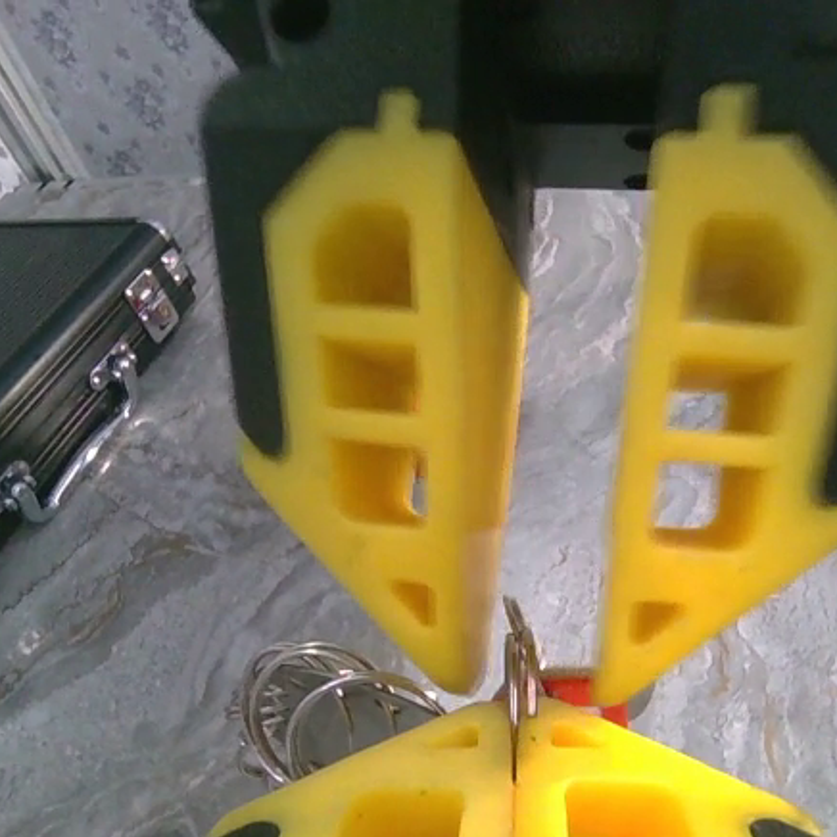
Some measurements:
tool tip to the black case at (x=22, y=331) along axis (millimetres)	327
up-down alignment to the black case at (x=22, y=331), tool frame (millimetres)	40 down
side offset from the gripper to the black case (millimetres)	266 left
